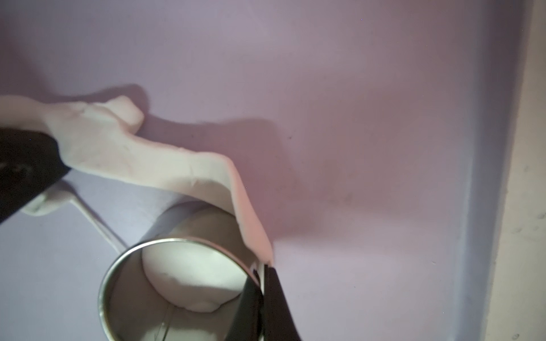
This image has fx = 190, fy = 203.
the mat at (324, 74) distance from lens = 9 centimetres
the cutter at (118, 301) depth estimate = 9 centimetres
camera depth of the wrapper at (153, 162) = 9 centimetres
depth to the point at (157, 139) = 9 centimetres
